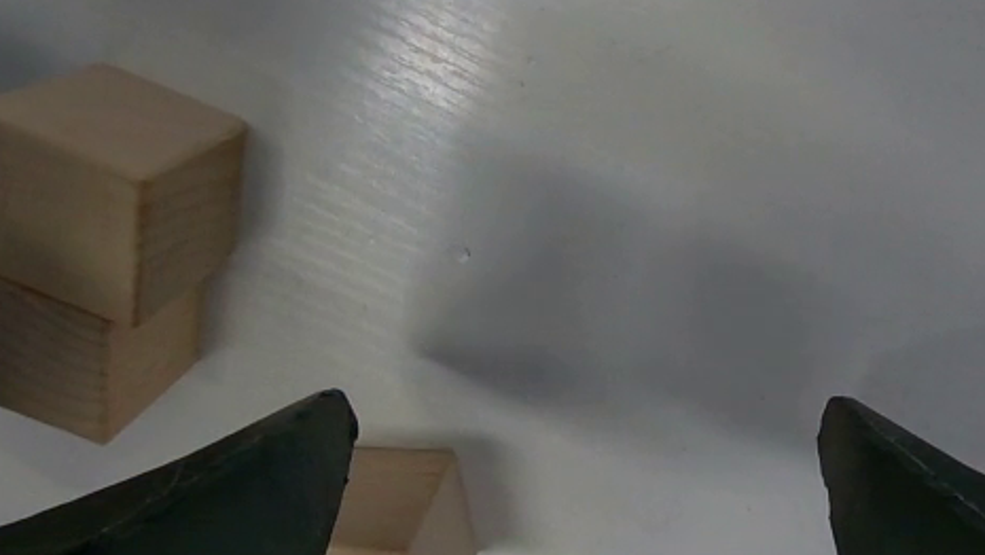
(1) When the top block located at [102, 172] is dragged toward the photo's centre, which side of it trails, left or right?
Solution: Left.
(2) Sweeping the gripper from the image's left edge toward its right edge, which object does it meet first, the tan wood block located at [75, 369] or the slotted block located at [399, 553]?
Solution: The tan wood block.
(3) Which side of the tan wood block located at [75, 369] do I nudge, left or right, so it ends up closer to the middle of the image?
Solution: Left.
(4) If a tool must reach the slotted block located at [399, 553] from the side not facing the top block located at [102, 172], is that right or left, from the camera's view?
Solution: Right.
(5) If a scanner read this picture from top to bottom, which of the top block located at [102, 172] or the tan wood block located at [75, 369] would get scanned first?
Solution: The top block.
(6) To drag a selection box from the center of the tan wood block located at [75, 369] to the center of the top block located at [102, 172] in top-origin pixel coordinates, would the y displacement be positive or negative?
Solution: Negative.
